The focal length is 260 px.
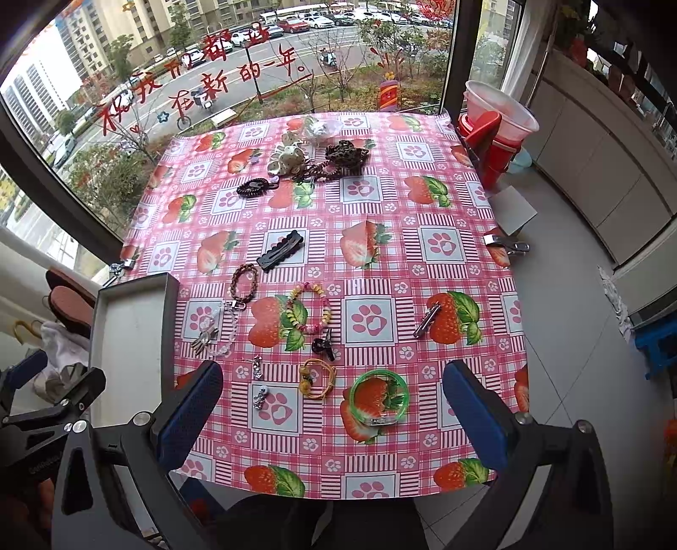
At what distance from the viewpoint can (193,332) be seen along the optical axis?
0.368 metres

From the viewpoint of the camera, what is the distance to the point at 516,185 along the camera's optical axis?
3.862ft

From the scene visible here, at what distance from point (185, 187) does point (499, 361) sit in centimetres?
71.2

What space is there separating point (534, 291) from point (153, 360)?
137.3cm

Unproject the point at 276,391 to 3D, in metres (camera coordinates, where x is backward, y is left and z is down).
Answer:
(-0.328, 0.075, 0.139)

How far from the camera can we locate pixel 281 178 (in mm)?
483

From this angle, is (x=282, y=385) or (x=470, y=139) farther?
(x=470, y=139)

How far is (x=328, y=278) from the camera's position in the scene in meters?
0.388

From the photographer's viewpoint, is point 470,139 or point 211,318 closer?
point 211,318

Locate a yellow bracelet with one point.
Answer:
[317,378]

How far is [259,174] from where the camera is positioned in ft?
1.622

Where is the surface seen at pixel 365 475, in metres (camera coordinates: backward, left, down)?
(-0.273, -0.044, 0.243)

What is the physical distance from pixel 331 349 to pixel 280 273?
144 mm

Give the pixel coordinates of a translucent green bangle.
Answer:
[380,396]

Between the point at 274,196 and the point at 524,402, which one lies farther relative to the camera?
the point at 274,196

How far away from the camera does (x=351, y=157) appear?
41.4 cm

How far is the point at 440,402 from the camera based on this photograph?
304 millimetres

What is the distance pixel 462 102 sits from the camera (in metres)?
1.027

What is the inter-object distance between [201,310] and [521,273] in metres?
1.249

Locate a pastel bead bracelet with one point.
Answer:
(309,309)
